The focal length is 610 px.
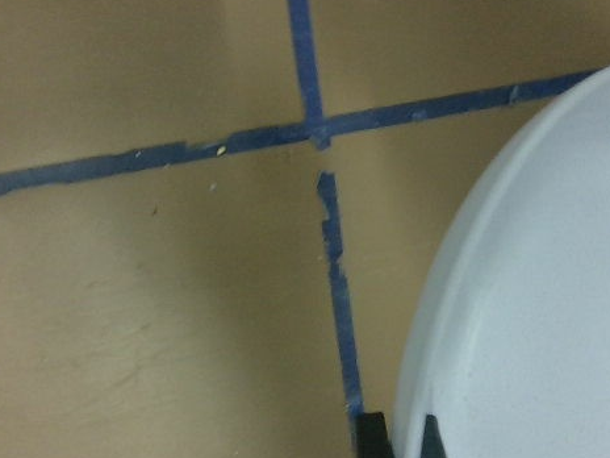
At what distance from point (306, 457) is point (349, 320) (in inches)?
3.47

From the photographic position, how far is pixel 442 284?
0.174m

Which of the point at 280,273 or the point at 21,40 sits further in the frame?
the point at 280,273

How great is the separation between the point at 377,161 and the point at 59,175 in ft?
0.501

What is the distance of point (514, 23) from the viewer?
306 mm

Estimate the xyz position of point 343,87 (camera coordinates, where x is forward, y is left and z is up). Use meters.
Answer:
(0.300, -0.019, 0.070)

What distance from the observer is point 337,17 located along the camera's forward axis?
291 mm

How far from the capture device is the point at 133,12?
0.277 metres

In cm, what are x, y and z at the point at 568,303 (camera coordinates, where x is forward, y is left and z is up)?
(19.6, -8.7, -2.5)

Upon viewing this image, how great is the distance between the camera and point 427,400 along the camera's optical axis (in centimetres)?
16.4

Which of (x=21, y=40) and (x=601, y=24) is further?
(x=601, y=24)

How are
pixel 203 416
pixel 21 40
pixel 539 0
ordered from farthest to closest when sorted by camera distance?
1. pixel 203 416
2. pixel 539 0
3. pixel 21 40

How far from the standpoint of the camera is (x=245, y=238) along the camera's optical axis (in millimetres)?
313

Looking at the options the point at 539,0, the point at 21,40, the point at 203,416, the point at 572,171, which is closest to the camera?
the point at 572,171

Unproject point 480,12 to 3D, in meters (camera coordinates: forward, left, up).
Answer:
(0.301, -0.088, 0.108)

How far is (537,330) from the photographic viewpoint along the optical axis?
191 millimetres

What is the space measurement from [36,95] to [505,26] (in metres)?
0.226

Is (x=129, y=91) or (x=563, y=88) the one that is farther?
(x=563, y=88)

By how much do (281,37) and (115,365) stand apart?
185 millimetres

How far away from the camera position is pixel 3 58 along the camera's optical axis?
27.3cm

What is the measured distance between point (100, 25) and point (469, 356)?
0.211 meters

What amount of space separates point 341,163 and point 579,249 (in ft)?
0.465

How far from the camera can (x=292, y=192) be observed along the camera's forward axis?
0.311 meters
